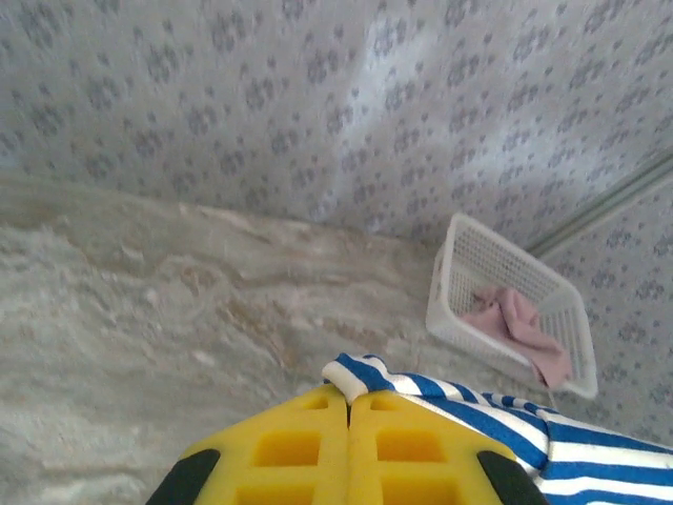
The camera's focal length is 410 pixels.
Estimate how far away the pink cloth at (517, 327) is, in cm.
74.6
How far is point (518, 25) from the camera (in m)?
0.493
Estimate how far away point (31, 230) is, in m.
0.528
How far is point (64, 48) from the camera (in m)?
0.440
